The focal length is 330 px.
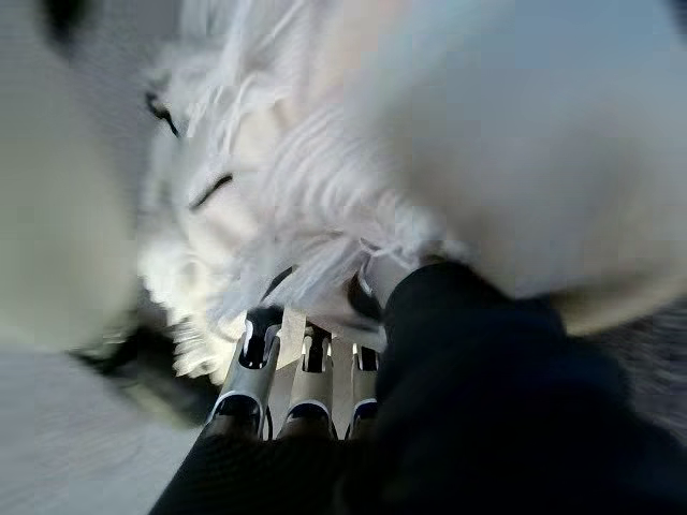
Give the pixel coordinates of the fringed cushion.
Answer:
(322, 204)

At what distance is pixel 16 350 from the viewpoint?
28.3 cm

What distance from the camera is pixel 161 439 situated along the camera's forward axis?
31.5 centimetres
